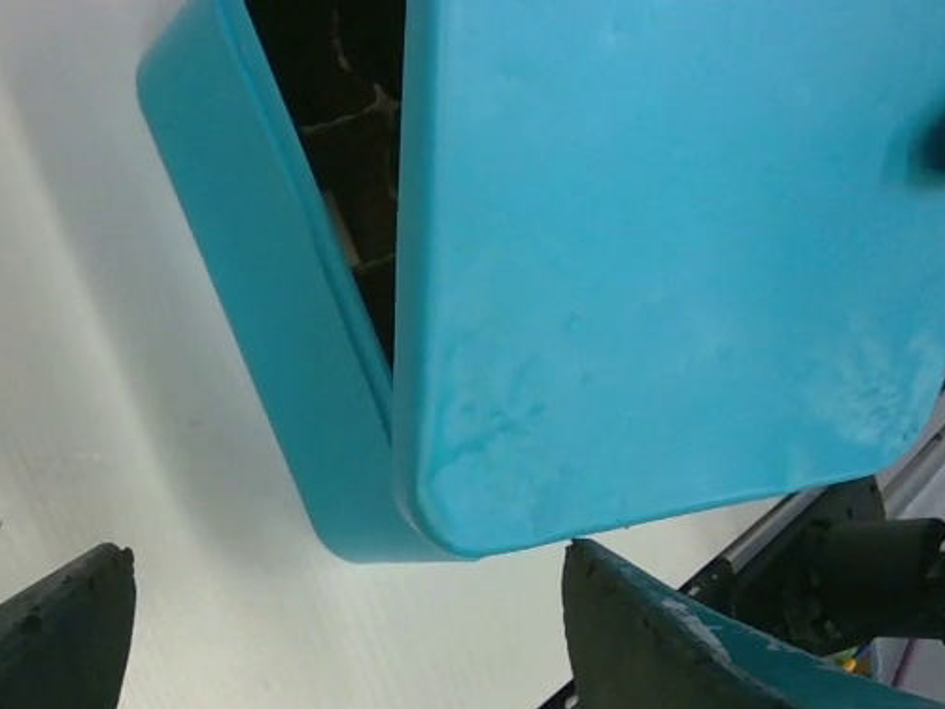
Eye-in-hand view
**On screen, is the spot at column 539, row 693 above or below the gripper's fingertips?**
Below.

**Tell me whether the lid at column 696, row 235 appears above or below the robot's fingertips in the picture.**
Above.

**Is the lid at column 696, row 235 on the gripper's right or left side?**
right

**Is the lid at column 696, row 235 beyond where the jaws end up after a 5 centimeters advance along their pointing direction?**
Yes.

